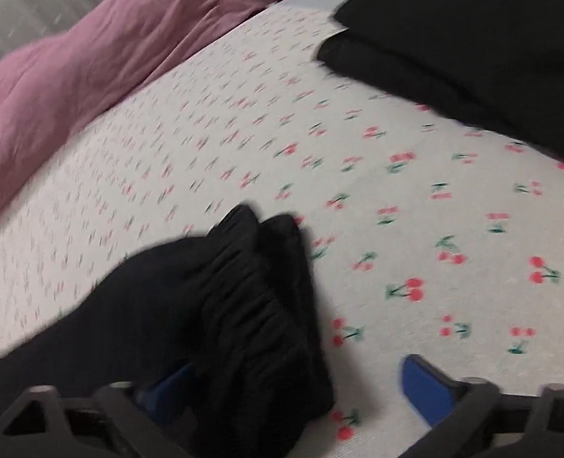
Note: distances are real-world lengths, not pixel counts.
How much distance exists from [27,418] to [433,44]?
0.891 feet

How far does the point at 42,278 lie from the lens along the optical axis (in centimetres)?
35.7

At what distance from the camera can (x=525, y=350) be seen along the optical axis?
0.348ft

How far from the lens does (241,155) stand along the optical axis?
11.23 inches

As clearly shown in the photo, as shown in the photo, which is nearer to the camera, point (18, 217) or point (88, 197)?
point (88, 197)

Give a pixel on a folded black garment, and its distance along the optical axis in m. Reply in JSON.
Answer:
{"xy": [511, 51], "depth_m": 0.169}

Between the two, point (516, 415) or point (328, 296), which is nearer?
point (516, 415)

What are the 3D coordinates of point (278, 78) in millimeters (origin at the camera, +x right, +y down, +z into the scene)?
(-4, -154, 357)

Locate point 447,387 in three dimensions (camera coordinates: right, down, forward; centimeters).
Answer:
(4.4, 4.1, 8.5)

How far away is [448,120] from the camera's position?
20.3 cm

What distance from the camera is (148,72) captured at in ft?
2.095

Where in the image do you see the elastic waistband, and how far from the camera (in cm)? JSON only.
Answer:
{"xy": [260, 307], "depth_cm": 13.5}

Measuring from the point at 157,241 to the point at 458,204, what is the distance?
0.206 metres

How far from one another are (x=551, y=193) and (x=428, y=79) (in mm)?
113

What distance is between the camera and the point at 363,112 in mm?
245

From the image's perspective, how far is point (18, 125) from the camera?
23.14 inches

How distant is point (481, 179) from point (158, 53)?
2.144 ft

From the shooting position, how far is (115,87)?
2.065 ft

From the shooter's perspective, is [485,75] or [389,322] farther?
[485,75]
